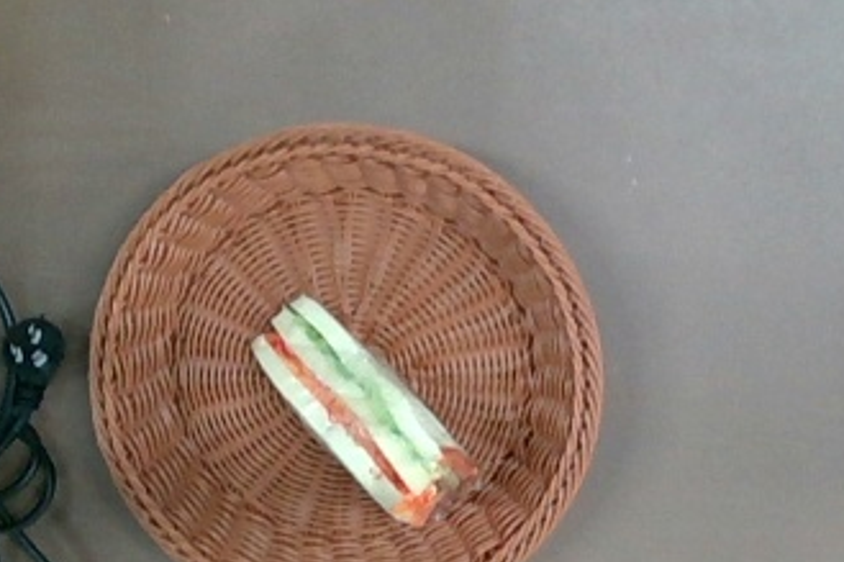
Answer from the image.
Operator: Which is the more compact object in reality, the sandwich or the round reddish-brown wicker basket @ (x=211, y=355)?
Robot: the sandwich
Operator: To get to the round reddish-brown wicker basket @ (x=211, y=355), must the sandwich move right or left in the picture?
Robot: left
